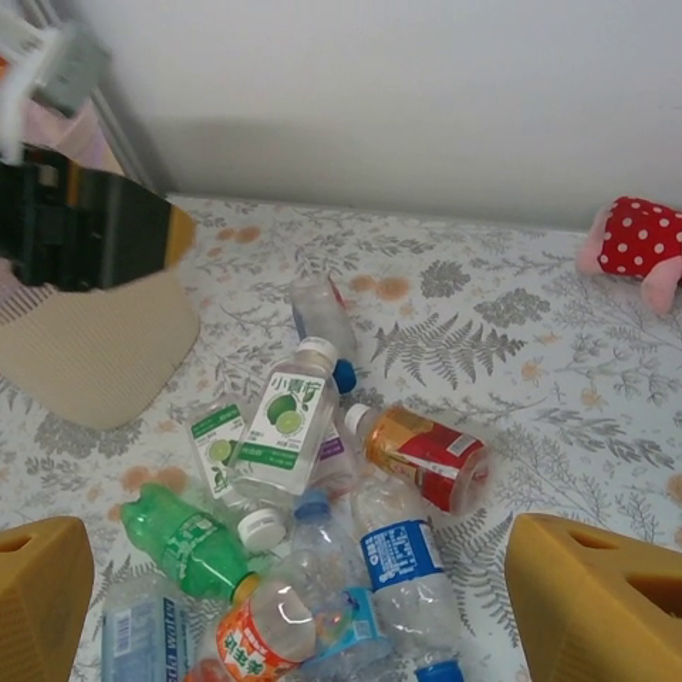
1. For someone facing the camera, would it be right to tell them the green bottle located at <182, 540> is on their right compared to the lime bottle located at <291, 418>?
Yes
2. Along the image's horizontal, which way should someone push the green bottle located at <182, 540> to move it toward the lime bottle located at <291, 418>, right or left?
Right
